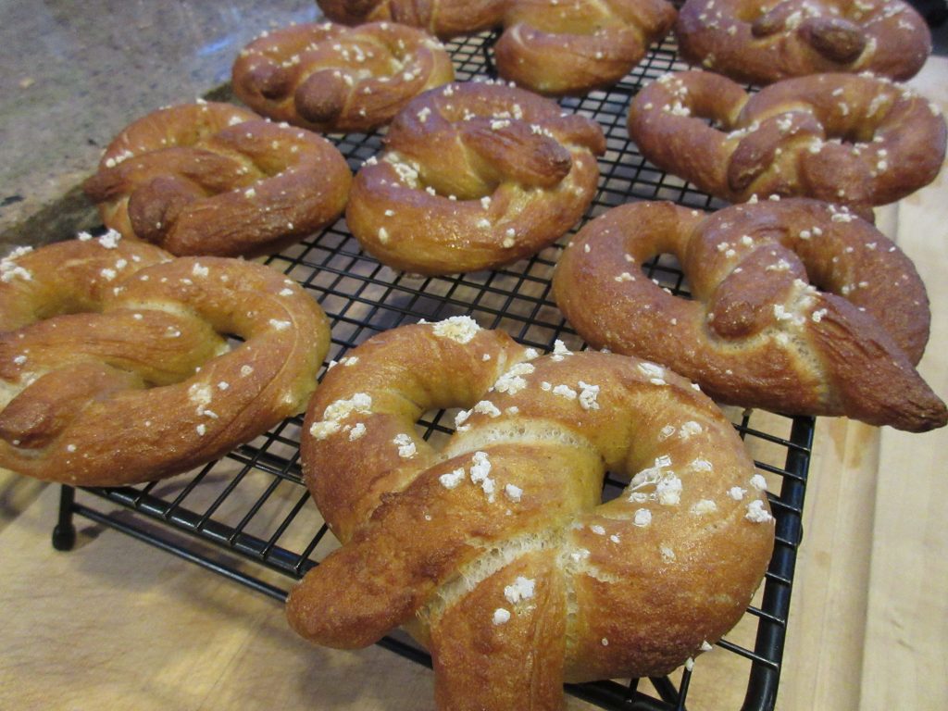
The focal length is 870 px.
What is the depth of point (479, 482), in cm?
23.0
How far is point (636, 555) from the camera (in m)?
0.224
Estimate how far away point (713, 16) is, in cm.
41.4
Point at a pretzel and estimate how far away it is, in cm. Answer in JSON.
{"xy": [218, 181], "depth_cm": 35.1}
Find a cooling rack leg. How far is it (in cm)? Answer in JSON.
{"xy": [66, 520], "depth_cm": 30.8}
